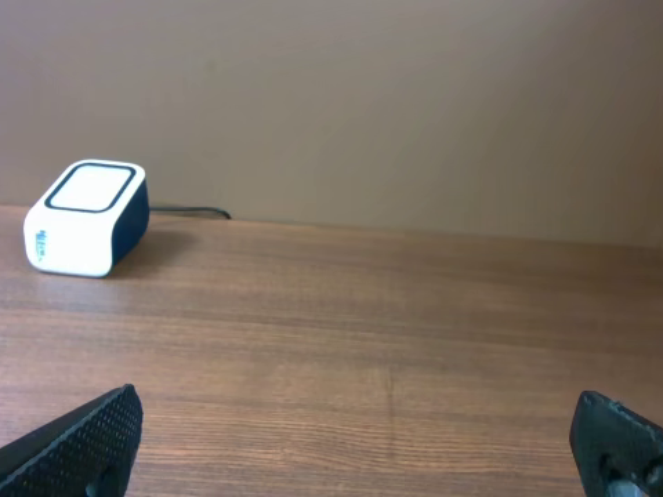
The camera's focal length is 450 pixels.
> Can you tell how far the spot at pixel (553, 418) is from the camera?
I'd say 0.339 m.
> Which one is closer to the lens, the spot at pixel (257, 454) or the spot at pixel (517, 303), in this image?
The spot at pixel (257, 454).
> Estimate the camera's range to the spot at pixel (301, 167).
I'd estimate 0.602 m.
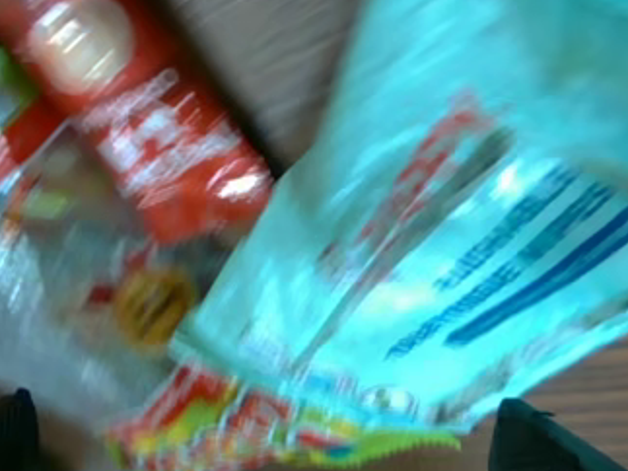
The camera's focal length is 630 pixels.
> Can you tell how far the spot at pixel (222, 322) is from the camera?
I'd say 0.148 m.
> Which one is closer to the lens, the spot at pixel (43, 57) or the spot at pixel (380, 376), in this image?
The spot at pixel (43, 57).
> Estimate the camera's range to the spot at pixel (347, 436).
I'd estimate 0.181 m.
